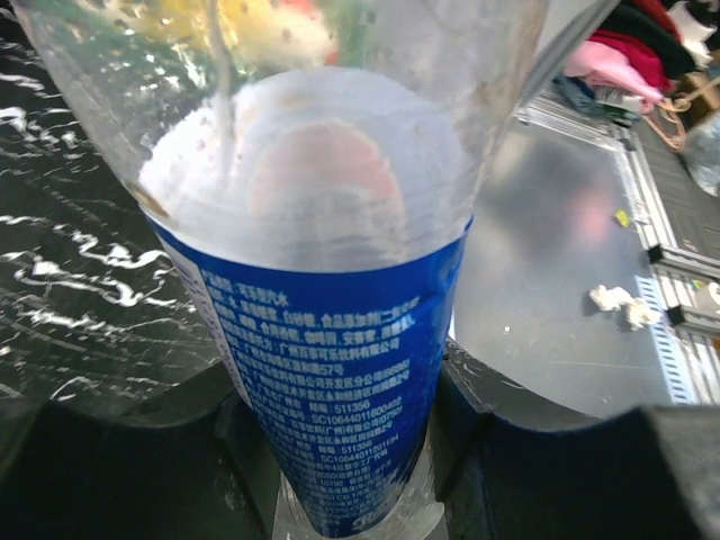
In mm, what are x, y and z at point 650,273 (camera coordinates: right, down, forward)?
(471, 0, 707)

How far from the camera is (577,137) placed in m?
0.823

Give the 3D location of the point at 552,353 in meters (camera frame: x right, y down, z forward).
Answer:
(0.245, 0.102, 0.560)

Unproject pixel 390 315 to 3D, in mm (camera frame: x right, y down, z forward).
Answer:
(4, 6, 58)

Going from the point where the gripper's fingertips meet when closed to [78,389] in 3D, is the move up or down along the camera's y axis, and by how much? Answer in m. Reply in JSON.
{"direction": "down", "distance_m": 0.079}

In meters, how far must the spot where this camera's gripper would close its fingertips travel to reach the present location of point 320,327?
0.093

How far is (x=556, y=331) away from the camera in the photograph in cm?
57.8

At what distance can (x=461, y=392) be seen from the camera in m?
0.088

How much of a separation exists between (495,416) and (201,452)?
1.81 inches

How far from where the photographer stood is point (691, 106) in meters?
3.004

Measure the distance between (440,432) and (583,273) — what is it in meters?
0.624

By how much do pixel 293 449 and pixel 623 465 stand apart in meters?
0.056

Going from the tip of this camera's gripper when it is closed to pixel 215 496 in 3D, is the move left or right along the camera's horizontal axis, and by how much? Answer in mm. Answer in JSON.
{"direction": "left", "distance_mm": 21}

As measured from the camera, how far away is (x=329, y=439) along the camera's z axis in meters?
0.074

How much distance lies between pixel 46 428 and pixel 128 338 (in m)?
0.411

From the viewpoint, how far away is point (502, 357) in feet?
1.743

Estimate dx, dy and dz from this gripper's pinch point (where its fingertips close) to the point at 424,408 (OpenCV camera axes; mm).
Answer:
(15, 8, -60)

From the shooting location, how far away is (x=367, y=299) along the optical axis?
0.183 feet

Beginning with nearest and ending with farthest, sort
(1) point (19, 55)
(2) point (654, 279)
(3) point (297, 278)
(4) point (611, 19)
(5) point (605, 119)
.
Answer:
(3) point (297, 278), (1) point (19, 55), (2) point (654, 279), (4) point (611, 19), (5) point (605, 119)

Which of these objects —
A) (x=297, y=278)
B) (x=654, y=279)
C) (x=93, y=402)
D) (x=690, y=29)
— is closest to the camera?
(x=297, y=278)

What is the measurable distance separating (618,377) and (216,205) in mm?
656

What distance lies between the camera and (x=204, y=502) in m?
0.066

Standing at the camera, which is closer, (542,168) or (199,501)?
(199,501)

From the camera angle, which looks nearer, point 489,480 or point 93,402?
point 489,480

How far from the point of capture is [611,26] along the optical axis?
0.800 metres

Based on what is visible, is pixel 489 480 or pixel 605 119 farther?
pixel 605 119
